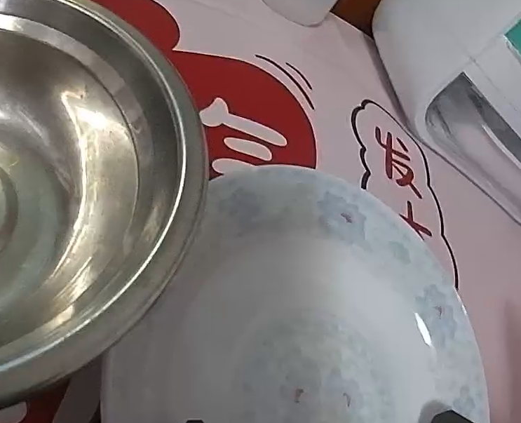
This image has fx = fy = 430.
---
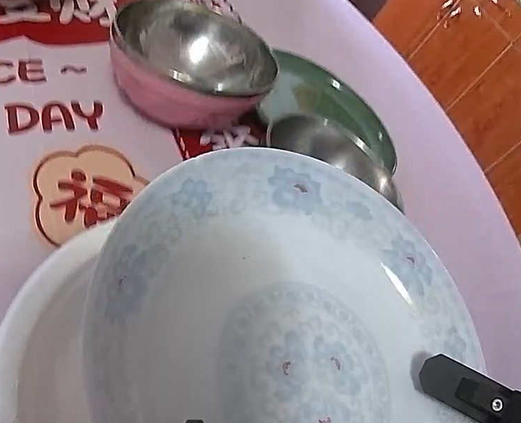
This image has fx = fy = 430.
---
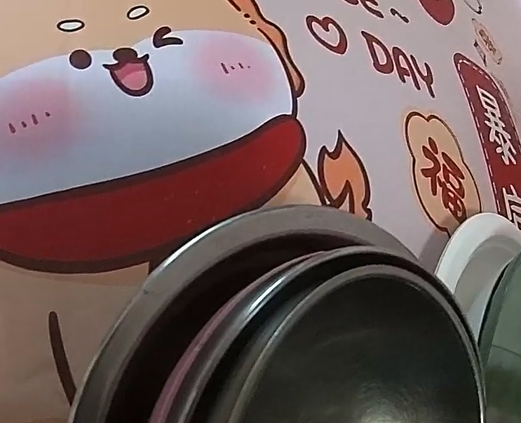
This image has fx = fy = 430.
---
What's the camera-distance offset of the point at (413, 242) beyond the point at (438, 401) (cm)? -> The point at (413, 242) is farther by 9.9cm.
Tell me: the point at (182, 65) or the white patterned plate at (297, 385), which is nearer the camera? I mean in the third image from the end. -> The white patterned plate at (297, 385) is closer.
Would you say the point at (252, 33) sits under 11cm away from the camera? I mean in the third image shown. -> No.
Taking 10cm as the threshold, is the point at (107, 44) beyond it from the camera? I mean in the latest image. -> Yes.
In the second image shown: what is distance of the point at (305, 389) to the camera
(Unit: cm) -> The camera is 15.0cm from the point at (305, 389).
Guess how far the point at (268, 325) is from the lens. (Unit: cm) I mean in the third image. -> 8.9cm, roughly.
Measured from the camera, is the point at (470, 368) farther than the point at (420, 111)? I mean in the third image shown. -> No.
